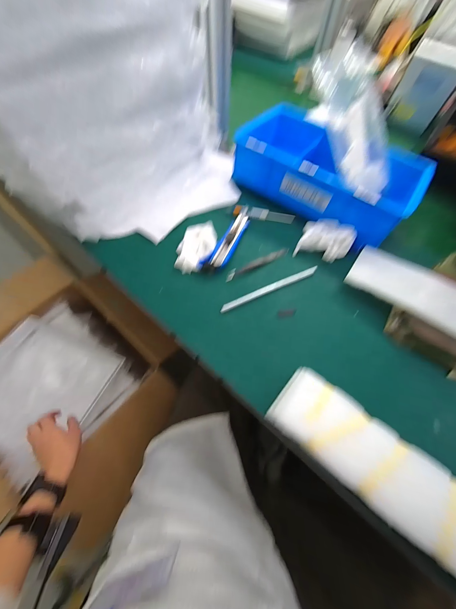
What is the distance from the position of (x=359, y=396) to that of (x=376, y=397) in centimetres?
2.8

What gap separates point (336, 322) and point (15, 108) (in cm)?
52.1

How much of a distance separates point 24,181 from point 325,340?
20.44 inches

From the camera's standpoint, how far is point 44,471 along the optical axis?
430mm

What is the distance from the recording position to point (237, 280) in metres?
0.424

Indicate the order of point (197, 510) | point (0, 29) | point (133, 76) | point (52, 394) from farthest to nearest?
1. point (52, 394)
2. point (197, 510)
3. point (133, 76)
4. point (0, 29)

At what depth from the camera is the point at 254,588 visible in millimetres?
337

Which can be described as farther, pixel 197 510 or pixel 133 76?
pixel 197 510

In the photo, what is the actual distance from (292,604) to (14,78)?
29.52 inches

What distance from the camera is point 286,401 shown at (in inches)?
12.18

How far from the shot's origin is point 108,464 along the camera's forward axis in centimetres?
61.3

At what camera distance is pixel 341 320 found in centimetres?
40.2

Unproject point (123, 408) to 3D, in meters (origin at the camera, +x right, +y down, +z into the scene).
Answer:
(-0.289, 0.286, 0.651)

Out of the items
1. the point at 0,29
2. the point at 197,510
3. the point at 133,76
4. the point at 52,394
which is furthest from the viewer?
the point at 52,394

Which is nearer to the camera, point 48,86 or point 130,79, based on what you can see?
point 48,86

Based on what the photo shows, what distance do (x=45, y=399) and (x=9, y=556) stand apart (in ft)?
1.097

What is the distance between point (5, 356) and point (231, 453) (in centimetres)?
64.8

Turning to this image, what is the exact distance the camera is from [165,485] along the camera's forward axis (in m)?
0.414

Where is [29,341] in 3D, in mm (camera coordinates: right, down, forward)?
(-553, 102, 659)

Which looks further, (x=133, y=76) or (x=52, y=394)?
(x=52, y=394)

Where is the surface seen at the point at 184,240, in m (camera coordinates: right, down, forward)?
(-0.081, -0.120, 0.442)

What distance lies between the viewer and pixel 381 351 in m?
0.374

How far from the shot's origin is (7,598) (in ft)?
1.005
